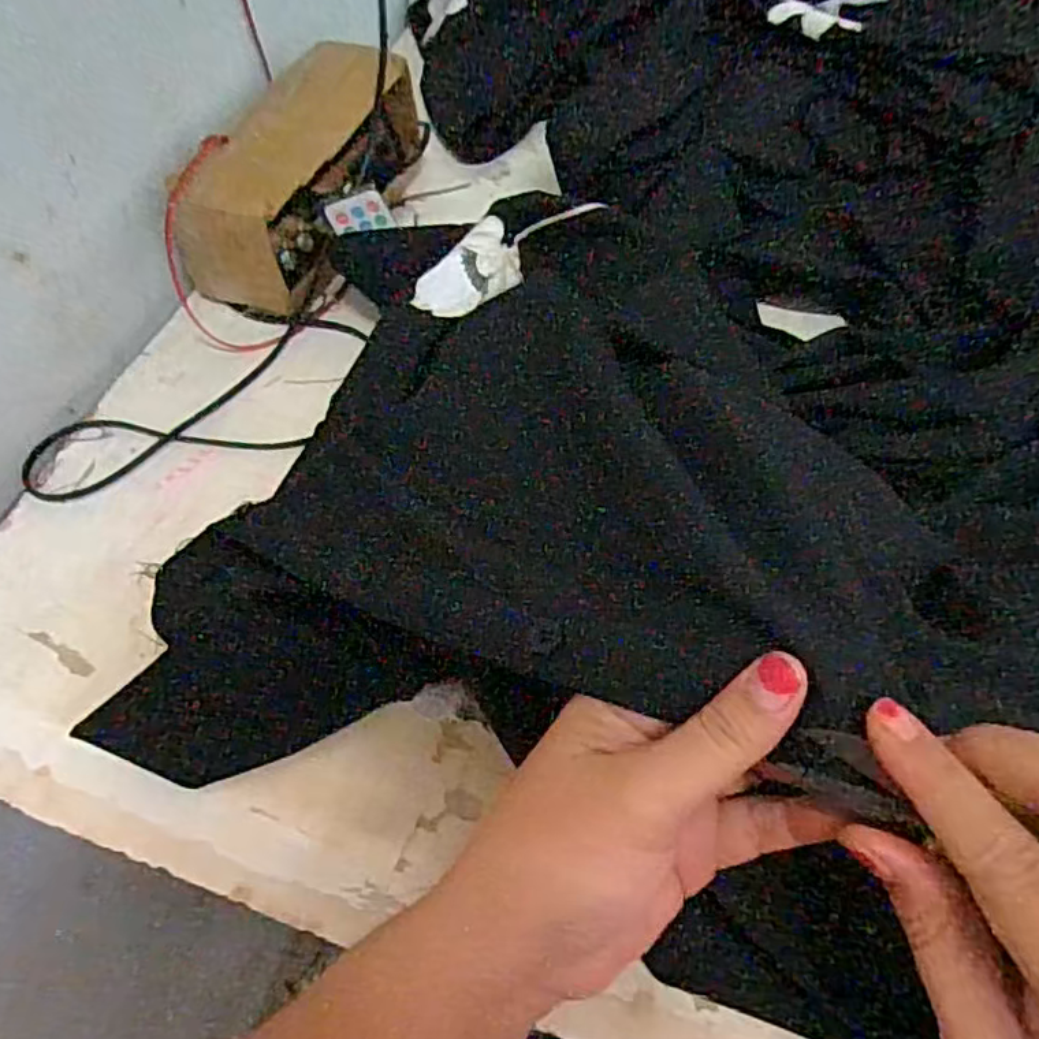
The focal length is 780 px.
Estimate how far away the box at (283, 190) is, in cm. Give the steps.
Endpoints: (394, 55), (210, 300)
Real size ≈ 19.6 cm
Apparent size = √((394 − 210)² + (300 − 55)²) = 306 px
Depth = focal length × real size / apparent size = 780 × 19.6 / 306 = 50.0 cm
